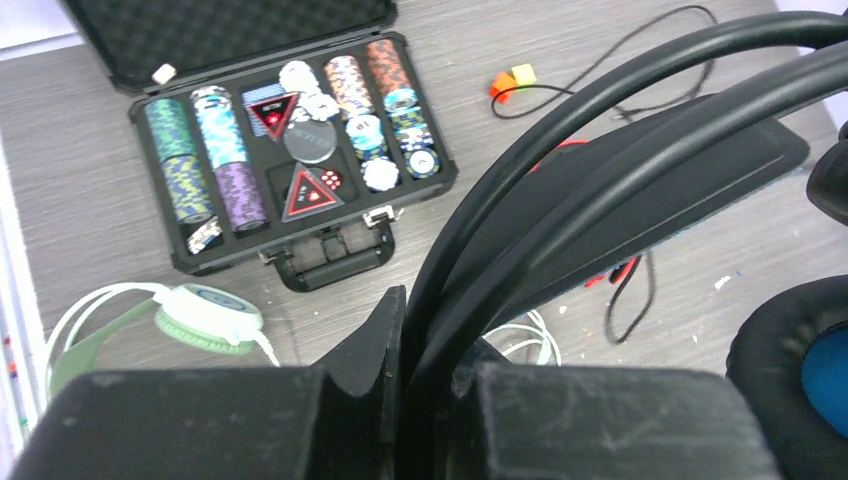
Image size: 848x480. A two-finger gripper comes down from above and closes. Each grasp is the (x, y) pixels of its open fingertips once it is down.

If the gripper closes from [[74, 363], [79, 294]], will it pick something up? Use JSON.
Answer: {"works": false, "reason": "slips"}

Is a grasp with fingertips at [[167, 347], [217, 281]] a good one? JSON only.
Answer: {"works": true}

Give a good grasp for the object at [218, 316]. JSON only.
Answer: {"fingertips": [[183, 347], [186, 280]]}

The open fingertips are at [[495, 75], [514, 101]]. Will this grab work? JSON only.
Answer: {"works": true}

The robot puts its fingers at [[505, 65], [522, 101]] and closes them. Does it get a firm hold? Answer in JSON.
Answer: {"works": true}

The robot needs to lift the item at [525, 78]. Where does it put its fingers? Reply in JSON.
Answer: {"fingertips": [[503, 69], [516, 100]]}

